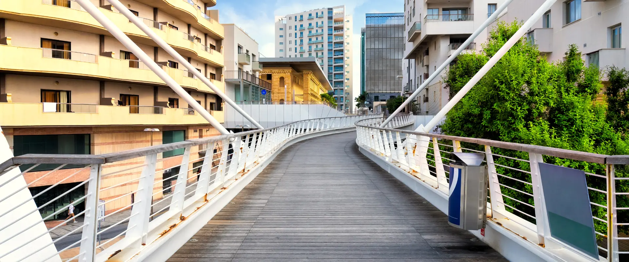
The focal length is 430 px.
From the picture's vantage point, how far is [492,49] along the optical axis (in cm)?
2336

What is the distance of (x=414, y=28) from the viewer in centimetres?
4356

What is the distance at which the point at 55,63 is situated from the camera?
20.3 m

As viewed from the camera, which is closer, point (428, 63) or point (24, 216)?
point (24, 216)

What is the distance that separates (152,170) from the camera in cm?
367

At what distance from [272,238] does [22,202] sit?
2.91 metres

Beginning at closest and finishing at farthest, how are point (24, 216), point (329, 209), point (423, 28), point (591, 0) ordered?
1. point (24, 216)
2. point (329, 209)
3. point (591, 0)
4. point (423, 28)

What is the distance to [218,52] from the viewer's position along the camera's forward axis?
3688 centimetres

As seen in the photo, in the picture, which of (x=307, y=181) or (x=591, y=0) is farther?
(x=591, y=0)

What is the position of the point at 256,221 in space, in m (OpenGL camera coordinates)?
(-0.78, -1.20, -5.66)

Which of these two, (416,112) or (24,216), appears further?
(416,112)

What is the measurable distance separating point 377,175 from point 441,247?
18.5 ft

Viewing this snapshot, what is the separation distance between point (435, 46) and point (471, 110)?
24881 mm

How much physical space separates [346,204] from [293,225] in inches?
61.6

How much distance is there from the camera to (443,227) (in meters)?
5.29

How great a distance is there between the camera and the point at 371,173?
1047 cm

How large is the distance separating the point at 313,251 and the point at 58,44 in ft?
73.9

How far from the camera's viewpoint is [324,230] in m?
5.19

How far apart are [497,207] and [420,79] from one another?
4651 cm

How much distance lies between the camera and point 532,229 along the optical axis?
13.2 ft

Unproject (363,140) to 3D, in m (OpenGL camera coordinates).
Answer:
(2.00, -0.37, -17.44)

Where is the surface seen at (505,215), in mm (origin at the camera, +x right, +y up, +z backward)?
(2029, -897, -4520)

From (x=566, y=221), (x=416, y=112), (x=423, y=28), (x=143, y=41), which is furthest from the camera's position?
(x=416, y=112)
